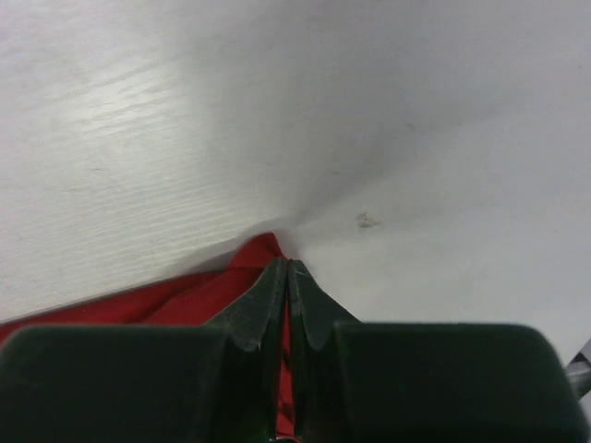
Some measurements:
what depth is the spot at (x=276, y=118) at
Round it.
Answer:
5 inches
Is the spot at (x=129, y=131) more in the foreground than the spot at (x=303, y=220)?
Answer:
yes
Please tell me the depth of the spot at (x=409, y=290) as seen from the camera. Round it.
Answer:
9 inches
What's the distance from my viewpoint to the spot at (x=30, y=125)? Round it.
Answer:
4 inches
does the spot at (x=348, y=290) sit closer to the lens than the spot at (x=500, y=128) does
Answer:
no
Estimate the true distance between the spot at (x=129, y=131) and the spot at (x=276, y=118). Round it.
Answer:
2 inches
